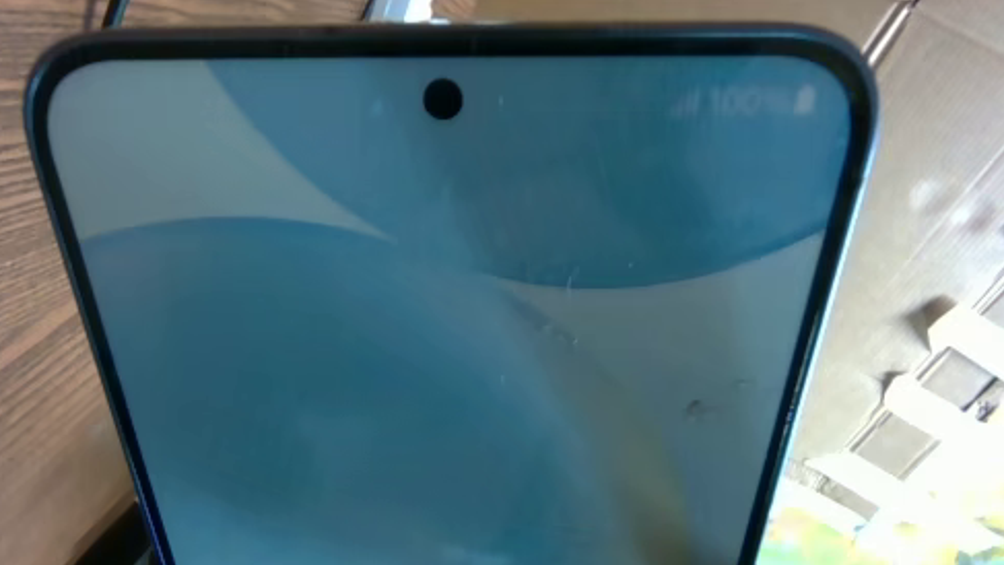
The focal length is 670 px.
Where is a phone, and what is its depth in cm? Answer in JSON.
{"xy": [452, 246], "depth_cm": 6.4}
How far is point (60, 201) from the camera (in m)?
0.06
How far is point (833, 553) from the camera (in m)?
1.09
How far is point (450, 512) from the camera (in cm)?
7.8
